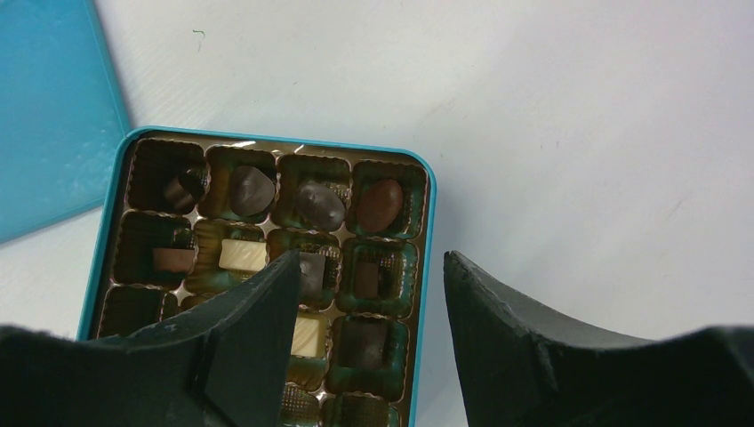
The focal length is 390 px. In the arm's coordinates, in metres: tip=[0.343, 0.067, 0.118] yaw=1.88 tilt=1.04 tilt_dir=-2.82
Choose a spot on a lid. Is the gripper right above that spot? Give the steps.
Lid: pixel (64, 120)
Where the gripper would land: (376, 263)
Gap right in the picture ≈ -0.229 m
Gap up in the picture ≈ 0.106 m
Picture right, in the arm's axes = (cos(yaw), sin(yaw)) = (cos(1.88), sin(1.88)) = (-0.304, 0.953)
Picture up, in the arm's axes = (-sin(yaw), cos(yaw)) = (-0.953, -0.304)
Move = gap right × picture right + gap up × picture up = -0.229 × (-0.304, 0.953) + 0.106 × (-0.953, -0.304) = (-0.031, -0.250) m
New position = tip + move = (0.343, 0.067) + (-0.031, -0.250) = (0.312, -0.183) m
Distance to move = √((-0.031)² + (-0.250)²) = 0.252 m
Lined up (within 0.02 m)? 0.252 ≥ 0.02, so no
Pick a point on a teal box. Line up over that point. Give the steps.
Teal box: pixel (171, 213)
Where the gripper would land: (376, 263)
Gap right in the picture ≈ -0.128 m
Gap up in the picture ≈ 0.032 m
Picture right, in the arm's axes = (cos(yaw), sin(yaw)) = (cos(1.88), sin(1.88)) = (-0.304, 0.953)
Picture up, in the arm's axes = (-sin(yaw), cos(yaw)) = (-0.953, -0.304)
Move = gap right × picture right + gap up × picture up = -0.128 × (-0.304, 0.953) + 0.032 × (-0.953, -0.304) = (0.008, -0.132) m
New position = tip + move = (0.343, 0.067) + (0.008, -0.132) = (0.351, -0.065) m
Distance to move = √(0.008² + (-0.132)²) = 0.132 m
Lined up to begin with (within 0.02 m)? 0.132 ≥ 0.02, so no
